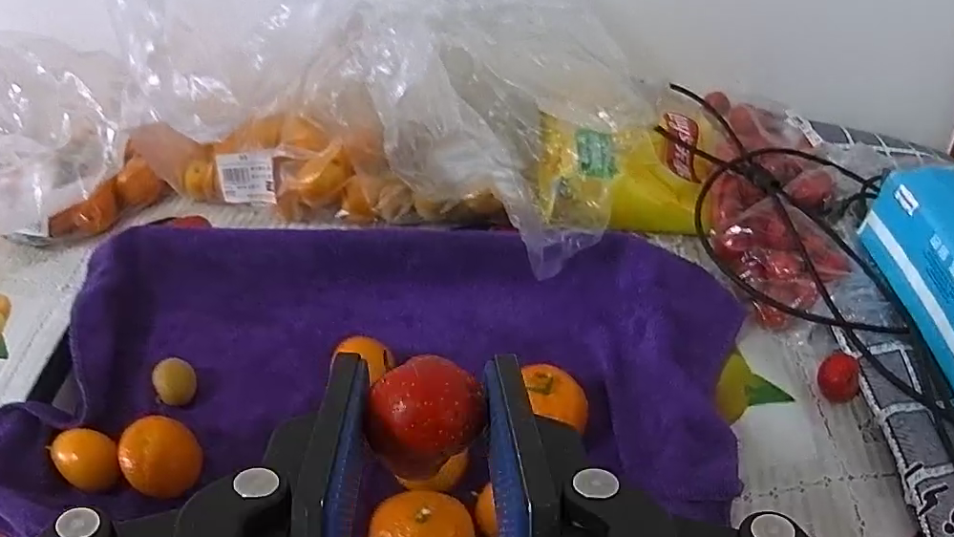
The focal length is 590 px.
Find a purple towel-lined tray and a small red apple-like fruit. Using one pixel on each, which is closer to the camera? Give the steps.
Purple towel-lined tray: at (258, 311), depth ~ 34.1 cm
Small red apple-like fruit: at (427, 401), depth ~ 10.6 cm
Depths: 10.6 < 34.1
Answer: small red apple-like fruit
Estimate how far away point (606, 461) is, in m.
0.244
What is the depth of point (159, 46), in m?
0.229
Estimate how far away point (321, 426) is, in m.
0.092
